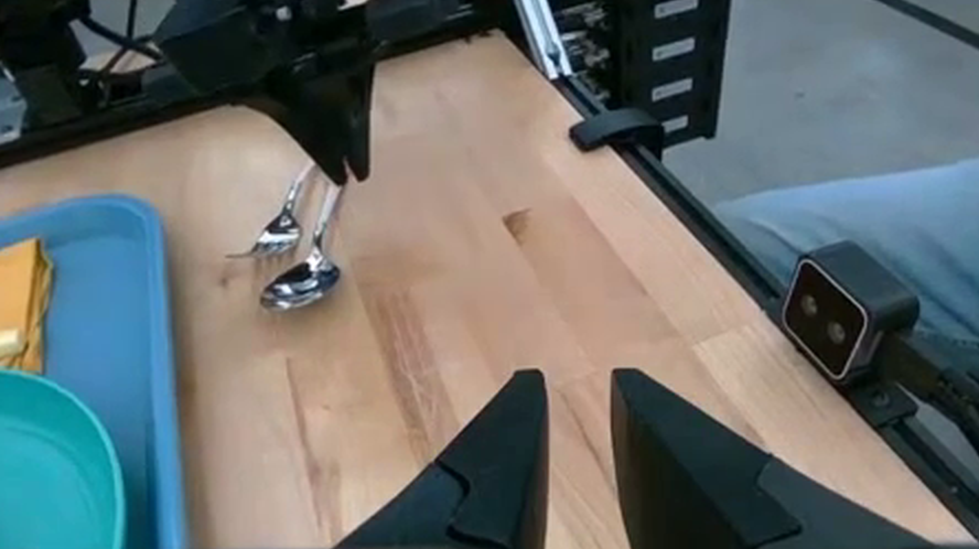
Query: Horizontal alignment with the metal spoon at (305, 283) requires moving which way, left or right?
Result: Confirmed: left.
Query: By how much should the gripper move forward to bring its tips level with the metal spoon at (305, 283)?
Result: Roughly 26.6 cm.
